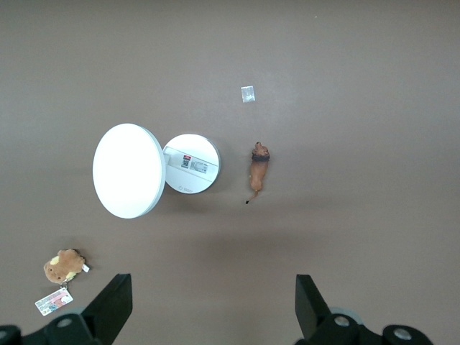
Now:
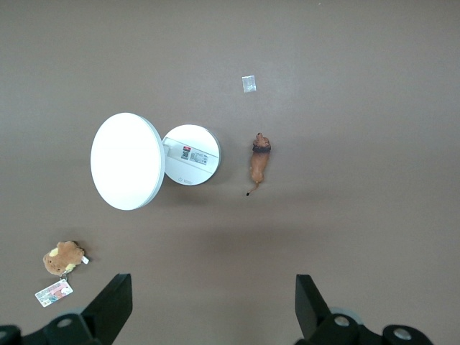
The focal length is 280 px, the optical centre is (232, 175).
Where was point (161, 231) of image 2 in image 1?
[161, 239]
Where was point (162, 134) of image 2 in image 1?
[162, 144]
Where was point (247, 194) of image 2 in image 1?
[246, 202]
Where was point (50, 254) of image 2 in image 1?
[51, 263]
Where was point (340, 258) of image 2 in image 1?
[339, 265]
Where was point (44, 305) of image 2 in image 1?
[44, 313]
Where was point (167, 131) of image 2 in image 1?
[167, 140]
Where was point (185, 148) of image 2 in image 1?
[185, 157]
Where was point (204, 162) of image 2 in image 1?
[204, 171]
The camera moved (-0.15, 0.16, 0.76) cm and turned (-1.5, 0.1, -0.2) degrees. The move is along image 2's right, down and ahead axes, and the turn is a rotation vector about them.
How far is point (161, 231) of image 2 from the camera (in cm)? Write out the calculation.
Same point in image 1: (161, 239)
Lens distortion: small
Without the rotation = (161, 239) rotated by (1.5, -0.1, 0.2) degrees = (161, 231)
Parallax in x = 161 - 161 = 0 px, too small to triangulate
Depth by eye ≈ 59.9 cm
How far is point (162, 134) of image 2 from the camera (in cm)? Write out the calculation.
Same point in image 1: (162, 144)
Lens distortion: small
Without the rotation = (162, 144) rotated by (1.5, -0.1, 0.2) degrees = (161, 136)
Parallax in y = 136 - 134 = 2 px, too small to triangulate
Depth by eye ≈ 56.7 cm
